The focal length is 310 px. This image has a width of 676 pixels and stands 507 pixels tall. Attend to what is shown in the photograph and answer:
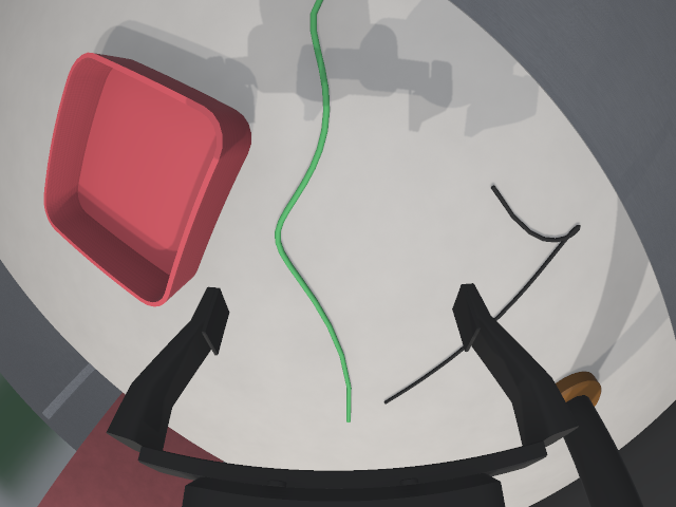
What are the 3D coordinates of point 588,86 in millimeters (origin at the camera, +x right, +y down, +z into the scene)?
(812, -542, 678)

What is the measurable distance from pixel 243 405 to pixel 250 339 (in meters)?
0.110

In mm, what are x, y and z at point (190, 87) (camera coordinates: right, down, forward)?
(-118, -133, 206)

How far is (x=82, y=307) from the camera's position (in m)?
0.317

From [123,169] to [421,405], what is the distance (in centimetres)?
38.4

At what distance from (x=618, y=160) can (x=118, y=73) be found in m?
1.306

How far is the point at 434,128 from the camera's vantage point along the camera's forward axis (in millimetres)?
204

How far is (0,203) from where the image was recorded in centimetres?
27.8

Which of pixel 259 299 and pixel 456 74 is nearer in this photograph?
pixel 456 74

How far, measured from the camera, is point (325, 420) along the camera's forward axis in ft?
1.073

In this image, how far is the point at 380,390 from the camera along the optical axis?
299 millimetres

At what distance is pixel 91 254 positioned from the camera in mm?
226

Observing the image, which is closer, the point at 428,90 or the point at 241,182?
the point at 428,90

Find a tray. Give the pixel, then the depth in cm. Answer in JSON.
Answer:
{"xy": [141, 172], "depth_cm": 23.6}

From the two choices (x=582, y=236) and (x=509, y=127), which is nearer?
(x=509, y=127)

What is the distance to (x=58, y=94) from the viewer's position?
21.4cm

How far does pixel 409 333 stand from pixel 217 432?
1.026 feet

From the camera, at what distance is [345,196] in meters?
0.230
